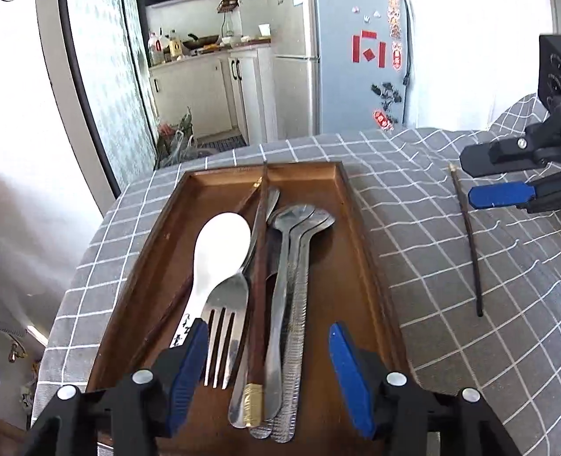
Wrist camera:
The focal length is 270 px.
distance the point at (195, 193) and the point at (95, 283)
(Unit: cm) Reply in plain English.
The Euclidean distance from the point at (195, 193) to the point at (95, 283) measures 13.9 centimeters.
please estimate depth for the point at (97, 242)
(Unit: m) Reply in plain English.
The point at (97, 242) is at a depth of 0.247 meters.
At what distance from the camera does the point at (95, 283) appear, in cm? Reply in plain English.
The camera is separated from the point at (95, 283) by 20.0 centimeters.
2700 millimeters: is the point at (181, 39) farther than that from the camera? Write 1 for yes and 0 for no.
0
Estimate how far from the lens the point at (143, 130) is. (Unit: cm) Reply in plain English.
Looking through the camera, the point at (143, 130) is about 130.6 centimeters away.
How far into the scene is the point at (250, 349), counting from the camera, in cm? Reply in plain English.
The point at (250, 349) is at a depth of 13.1 centimeters.
